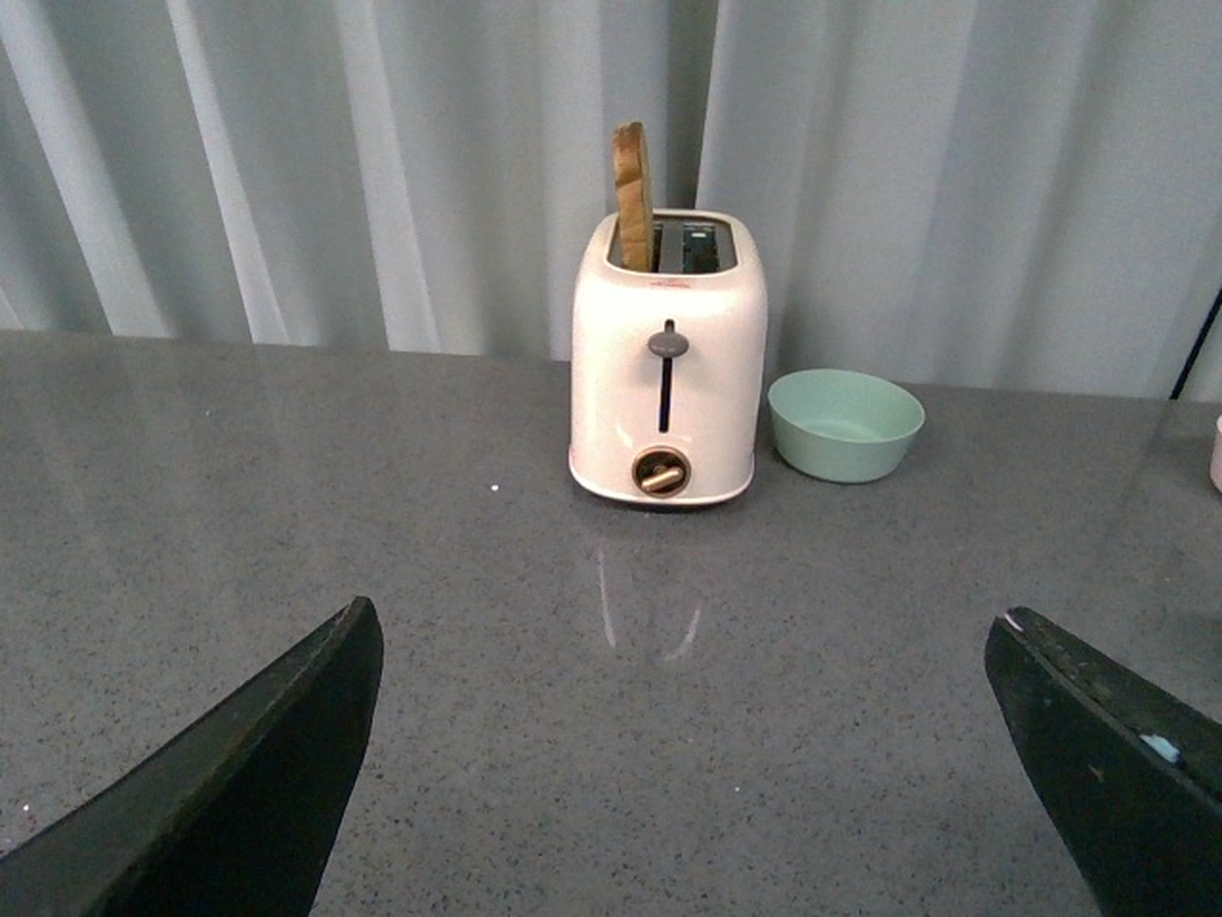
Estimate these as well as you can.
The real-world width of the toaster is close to 121 millimeters.
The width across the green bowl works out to 112 millimeters.
